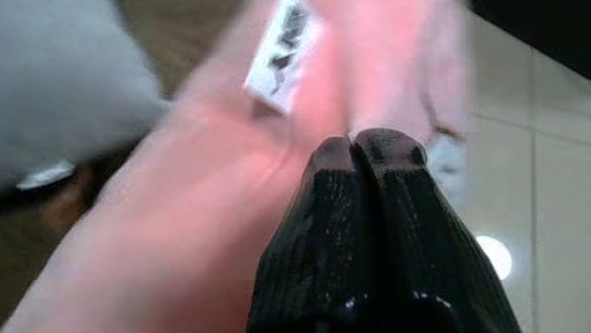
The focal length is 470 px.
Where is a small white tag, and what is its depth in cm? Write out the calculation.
Pixel: (293, 27)
Endpoints: (261, 42), (303, 58)
Size in the image = sqrt((303 - 261)^2 + (58 - 42)^2) = 45 px
True size: about 1.3 cm
Distance from the camera = focal length * true size / size in the image = 470 * 1.3 / 45 = 13.6 cm
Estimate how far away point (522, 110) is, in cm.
96.0
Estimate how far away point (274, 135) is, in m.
0.125
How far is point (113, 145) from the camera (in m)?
0.309
